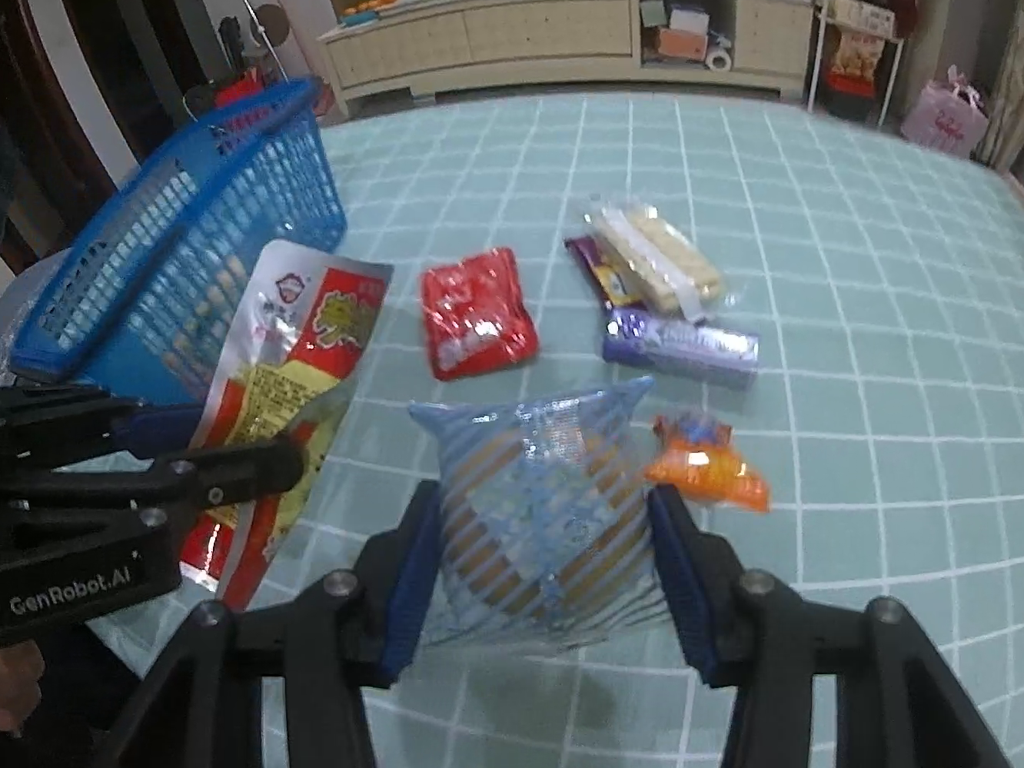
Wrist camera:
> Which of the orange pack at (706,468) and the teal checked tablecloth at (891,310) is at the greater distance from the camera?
The teal checked tablecloth
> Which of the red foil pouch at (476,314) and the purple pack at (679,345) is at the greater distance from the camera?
The red foil pouch
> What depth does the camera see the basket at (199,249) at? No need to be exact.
About 18 cm
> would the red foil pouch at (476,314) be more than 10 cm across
Nope
